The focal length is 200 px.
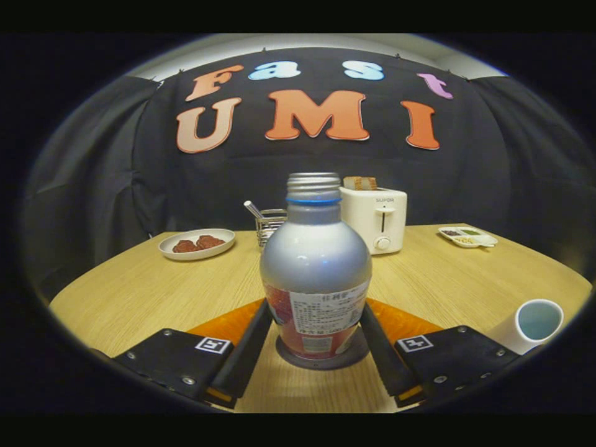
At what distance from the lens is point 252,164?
2.154ft

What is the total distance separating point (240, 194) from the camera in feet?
2.297

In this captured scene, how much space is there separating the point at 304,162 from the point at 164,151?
0.585 m

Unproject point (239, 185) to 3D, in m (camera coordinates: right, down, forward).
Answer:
(-0.208, -0.154, 0.690)

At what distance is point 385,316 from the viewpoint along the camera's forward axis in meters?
0.101

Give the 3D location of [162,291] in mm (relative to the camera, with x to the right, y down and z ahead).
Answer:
(-233, 128, 270)

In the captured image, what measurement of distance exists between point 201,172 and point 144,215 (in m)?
0.348

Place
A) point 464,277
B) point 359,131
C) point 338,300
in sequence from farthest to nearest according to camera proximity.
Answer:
point 359,131 > point 464,277 > point 338,300

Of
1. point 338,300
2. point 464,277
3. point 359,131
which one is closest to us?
point 338,300

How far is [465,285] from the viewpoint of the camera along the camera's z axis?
0.229 m

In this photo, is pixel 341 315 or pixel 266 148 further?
pixel 266 148

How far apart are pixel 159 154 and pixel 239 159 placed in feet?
1.259

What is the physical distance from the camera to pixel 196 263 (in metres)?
0.381

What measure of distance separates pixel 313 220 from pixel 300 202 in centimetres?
1.2

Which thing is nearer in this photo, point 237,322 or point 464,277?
point 237,322

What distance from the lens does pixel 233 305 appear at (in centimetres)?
24.7

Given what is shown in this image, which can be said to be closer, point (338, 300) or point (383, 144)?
point (338, 300)

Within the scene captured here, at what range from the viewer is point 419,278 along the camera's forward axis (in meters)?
0.283

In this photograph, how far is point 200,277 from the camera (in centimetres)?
32.1

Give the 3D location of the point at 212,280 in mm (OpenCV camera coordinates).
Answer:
(-149, 110, 315)

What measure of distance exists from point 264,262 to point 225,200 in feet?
2.200

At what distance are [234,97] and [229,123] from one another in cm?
12.1

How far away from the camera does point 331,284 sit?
9.0cm
